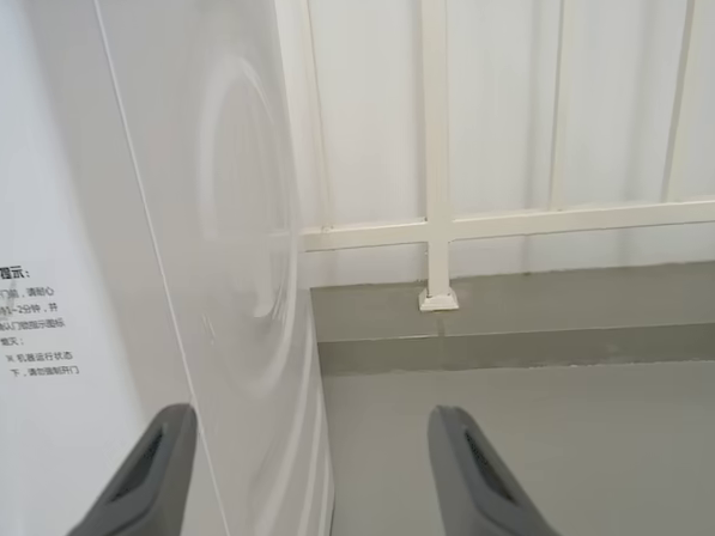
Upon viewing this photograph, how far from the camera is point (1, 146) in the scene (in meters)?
0.198

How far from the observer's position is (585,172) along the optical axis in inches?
50.15

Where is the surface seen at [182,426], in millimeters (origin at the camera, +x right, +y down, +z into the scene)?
(-30, 27, 96)

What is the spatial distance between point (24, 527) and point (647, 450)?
89.3 cm

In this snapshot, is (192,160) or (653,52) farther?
(653,52)

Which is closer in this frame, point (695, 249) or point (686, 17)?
point (686, 17)

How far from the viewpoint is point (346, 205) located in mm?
1345

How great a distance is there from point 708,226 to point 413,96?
2.226 ft

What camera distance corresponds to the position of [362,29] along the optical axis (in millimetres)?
1243

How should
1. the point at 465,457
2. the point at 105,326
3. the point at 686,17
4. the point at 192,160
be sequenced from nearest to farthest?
the point at 465,457
the point at 105,326
the point at 192,160
the point at 686,17

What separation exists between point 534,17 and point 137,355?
116.5cm

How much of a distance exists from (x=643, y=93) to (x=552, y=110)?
0.159m

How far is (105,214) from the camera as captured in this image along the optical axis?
0.223 m

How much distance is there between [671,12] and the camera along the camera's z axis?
1174mm

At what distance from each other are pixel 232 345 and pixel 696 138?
1.144m

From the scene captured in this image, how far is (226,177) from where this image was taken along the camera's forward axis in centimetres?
39.0

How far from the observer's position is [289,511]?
494 mm

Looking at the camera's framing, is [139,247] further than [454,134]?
No

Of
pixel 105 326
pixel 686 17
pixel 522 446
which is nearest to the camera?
pixel 105 326

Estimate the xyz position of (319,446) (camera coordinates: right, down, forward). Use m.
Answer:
(-0.047, 0.221, 0.702)

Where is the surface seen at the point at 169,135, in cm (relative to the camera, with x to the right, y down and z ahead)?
(-9.2, -6.4, 29.3)

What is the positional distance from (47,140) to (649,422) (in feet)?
3.288

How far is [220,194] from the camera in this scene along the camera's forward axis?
0.375 m
